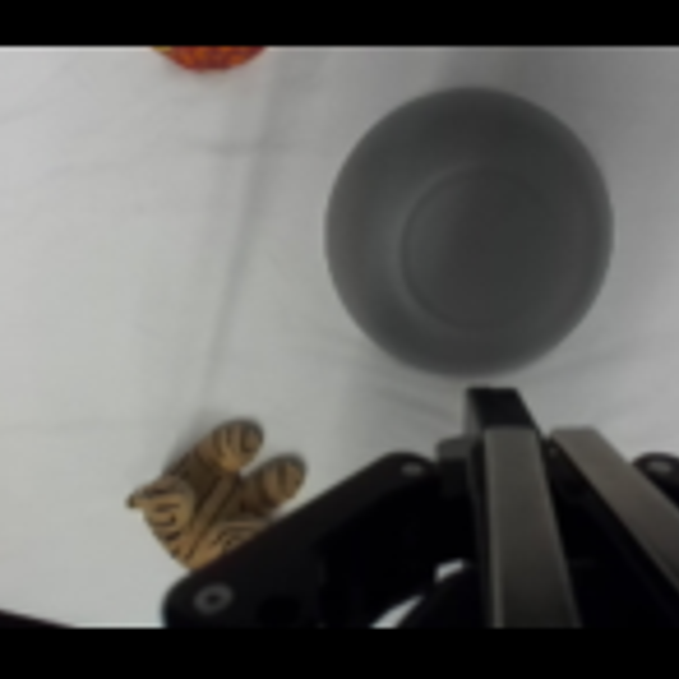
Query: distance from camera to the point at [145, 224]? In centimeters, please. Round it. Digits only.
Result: 35
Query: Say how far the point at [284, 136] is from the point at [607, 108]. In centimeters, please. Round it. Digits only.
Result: 19
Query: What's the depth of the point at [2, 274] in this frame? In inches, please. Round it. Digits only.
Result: 15
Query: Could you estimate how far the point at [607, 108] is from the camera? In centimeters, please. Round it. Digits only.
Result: 31
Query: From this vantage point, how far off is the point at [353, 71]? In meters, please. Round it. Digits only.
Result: 0.32
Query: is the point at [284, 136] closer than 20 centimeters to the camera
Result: No
